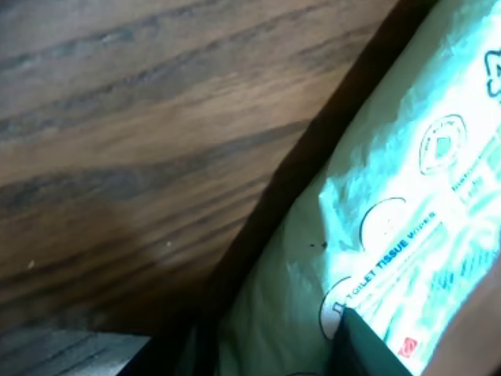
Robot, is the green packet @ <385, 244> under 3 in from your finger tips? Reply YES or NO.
YES
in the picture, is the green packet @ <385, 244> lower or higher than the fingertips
higher
